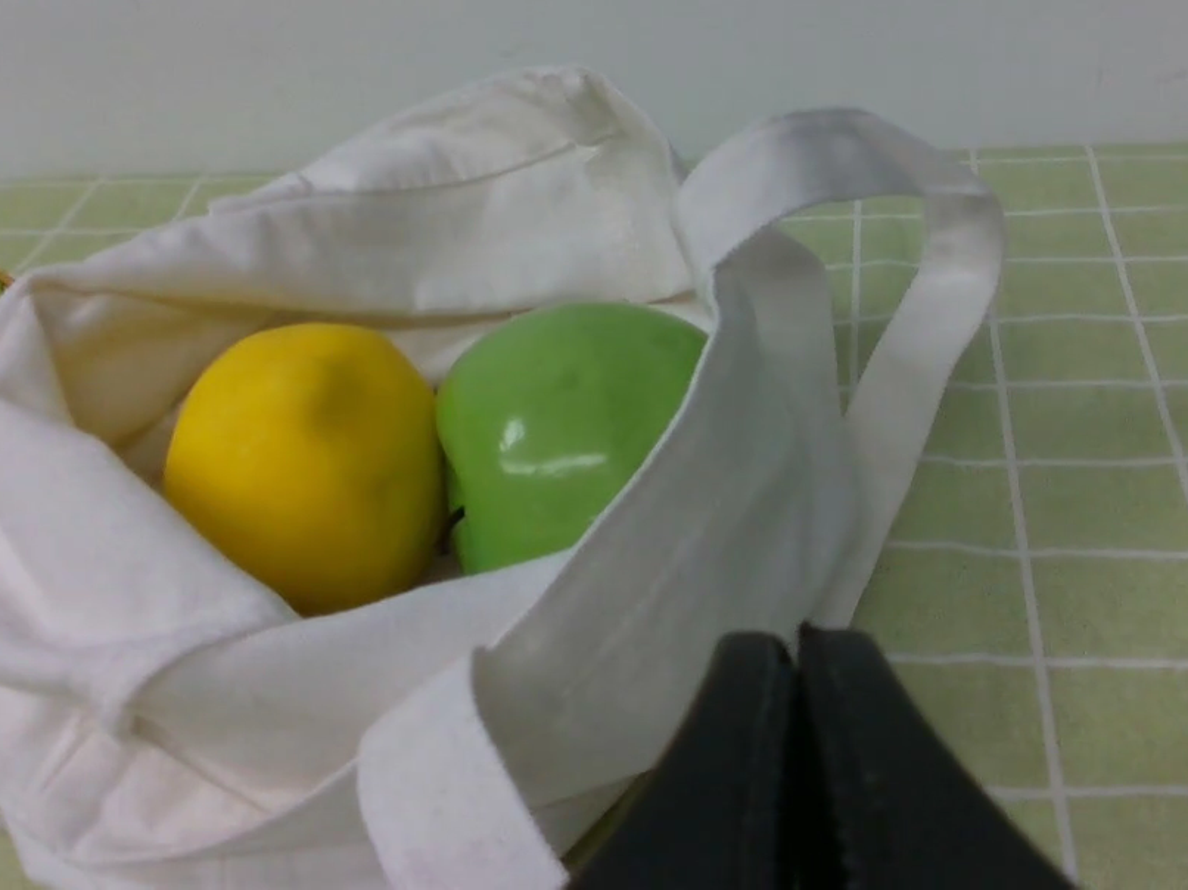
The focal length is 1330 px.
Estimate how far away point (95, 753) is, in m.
0.27
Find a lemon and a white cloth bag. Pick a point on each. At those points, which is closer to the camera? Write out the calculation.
Lemon: at (305, 450), depth ≈ 29.7 cm
White cloth bag: at (214, 740), depth ≈ 25.5 cm
Comparison: 25.5 < 29.7
Closer: white cloth bag
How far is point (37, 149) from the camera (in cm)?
62.0
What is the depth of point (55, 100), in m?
0.60
